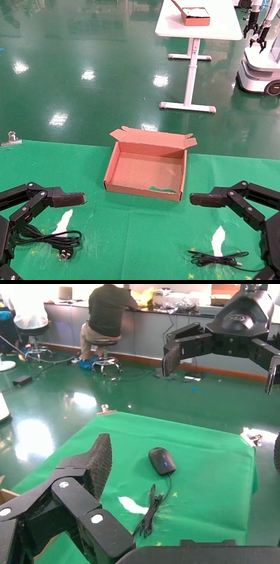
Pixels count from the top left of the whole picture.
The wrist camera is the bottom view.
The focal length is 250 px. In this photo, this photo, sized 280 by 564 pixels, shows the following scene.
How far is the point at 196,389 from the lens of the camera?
2.753 meters

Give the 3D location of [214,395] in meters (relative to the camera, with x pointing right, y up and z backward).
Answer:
(0.801, 0.302, -2.628)

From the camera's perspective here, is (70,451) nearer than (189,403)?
Yes

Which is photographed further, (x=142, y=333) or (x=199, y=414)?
(x=142, y=333)

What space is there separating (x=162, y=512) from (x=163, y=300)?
9.586ft

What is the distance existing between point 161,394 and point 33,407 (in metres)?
1.232

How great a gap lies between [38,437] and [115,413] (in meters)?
1.332

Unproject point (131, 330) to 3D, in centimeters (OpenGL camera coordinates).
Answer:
(-9.0, 120.6, -335.0)

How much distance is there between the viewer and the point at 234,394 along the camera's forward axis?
2642 millimetres

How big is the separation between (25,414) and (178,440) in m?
1.953

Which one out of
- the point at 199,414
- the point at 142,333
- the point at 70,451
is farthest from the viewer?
the point at 142,333

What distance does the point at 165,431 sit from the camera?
0.867 m

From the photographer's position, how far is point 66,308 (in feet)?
11.753

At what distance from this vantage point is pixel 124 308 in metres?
3.016

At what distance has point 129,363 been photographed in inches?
137.47

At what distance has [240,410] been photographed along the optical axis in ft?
7.680

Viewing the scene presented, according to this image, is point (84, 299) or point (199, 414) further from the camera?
point (84, 299)

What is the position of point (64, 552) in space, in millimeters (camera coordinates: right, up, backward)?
(-150, -260, -533)

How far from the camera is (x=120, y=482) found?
0.686 m

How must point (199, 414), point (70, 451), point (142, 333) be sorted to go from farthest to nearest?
point (142, 333) → point (199, 414) → point (70, 451)

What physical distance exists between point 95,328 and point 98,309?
0.724 feet

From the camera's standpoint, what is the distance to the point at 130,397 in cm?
266.0

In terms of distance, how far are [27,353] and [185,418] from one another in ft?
8.347
